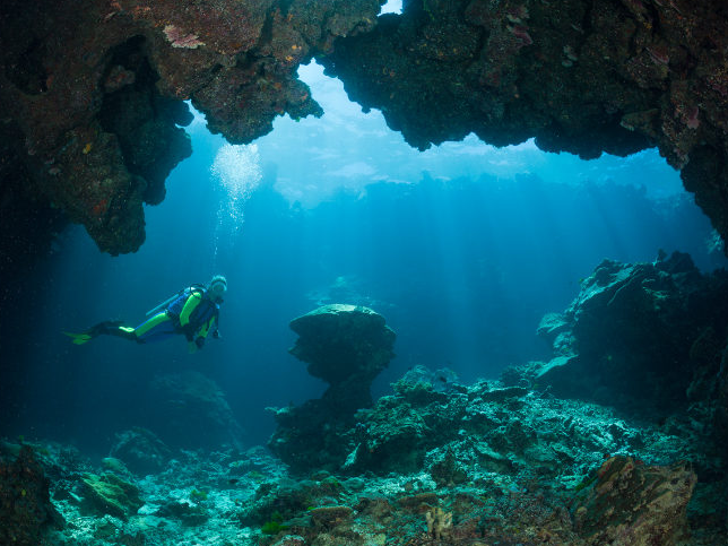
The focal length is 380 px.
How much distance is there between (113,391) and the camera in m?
23.5

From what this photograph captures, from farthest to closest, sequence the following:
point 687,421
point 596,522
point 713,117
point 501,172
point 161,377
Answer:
1. point 501,172
2. point 161,377
3. point 687,421
4. point 713,117
5. point 596,522

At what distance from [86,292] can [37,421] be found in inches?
402

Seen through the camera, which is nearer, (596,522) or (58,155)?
(596,522)

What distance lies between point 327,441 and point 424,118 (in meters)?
7.61

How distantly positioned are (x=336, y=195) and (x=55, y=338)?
36050 mm

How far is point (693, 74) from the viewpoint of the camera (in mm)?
4443

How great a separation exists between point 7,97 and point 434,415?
8.21 m

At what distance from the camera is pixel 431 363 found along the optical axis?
3462 cm

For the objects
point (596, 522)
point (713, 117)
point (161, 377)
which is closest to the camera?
point (596, 522)

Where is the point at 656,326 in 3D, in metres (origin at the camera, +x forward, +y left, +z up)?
(10.00, -7.61, -1.39)

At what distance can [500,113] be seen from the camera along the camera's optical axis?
248 inches

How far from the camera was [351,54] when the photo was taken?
21.3 ft

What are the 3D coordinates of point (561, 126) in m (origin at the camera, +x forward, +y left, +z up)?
(6.81, -3.49, 2.60)

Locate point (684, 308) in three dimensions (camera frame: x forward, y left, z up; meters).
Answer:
(9.56, -7.97, -0.88)

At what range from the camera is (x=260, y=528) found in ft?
16.1

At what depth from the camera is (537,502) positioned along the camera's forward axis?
4.00 m

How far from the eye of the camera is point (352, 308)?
1292 cm

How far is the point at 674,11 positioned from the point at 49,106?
7188mm

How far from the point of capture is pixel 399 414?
7.71 meters

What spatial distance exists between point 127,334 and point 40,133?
4831 mm

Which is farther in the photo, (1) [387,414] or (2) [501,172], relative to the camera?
(2) [501,172]

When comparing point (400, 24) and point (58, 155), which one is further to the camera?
point (400, 24)
